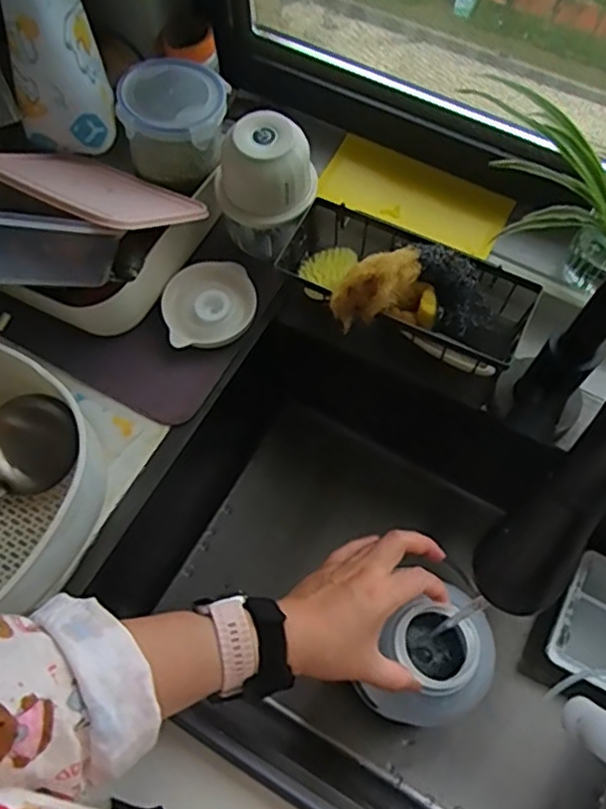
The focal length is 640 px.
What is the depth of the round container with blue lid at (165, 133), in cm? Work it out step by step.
Edges: (176, 59), (176, 190)
True span ≈ 12.9 cm
Span in pixels = 190 - 59 = 131 px
Depth = focal length · true span / span in pixels = 640 · 12.9 / 131 = 63.0 cm
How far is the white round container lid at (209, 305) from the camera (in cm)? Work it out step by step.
Edges: (160, 305), (257, 305)
True span ≈ 9.9 cm
Span in pixels = 257 - 160 = 97 px
Depth = focal length · true span / span in pixels = 640 · 9.9 / 97 = 65.3 cm
